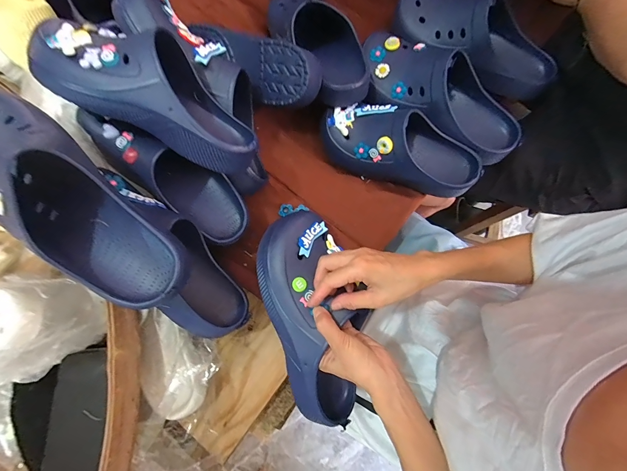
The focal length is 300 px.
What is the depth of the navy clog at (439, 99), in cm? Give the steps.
Edge pixels: (363, 45), (521, 135)
Physical size ≈ 29.6 cm
Size in pixels = sqrt((521 - 363)^2 + (135 - 45)^2) = 182 px
Depth = focal length * physical size / size in pixels = 300 * 29.6 / 182 = 48.8 cm
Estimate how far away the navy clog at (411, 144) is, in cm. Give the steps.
Edge pixels: (320, 123), (483, 168)
Physical size ≈ 26.6 cm
Size in pixels = sqrt((483 - 320)^2 + (168 - 123)^2) = 169 px
Depth = focal length * physical size / size in pixels = 300 * 26.6 / 169 = 47.2 cm
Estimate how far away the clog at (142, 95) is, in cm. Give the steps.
Edge pixels: (34, 29), (257, 138)
Physical size ≈ 29.8 cm
Size in pixels = sqrt((257 - 34)^2 + (138 - 29)^2) = 248 px
Depth = focal length * physical size / size in pixels = 300 * 29.8 / 248 = 36.0 cm
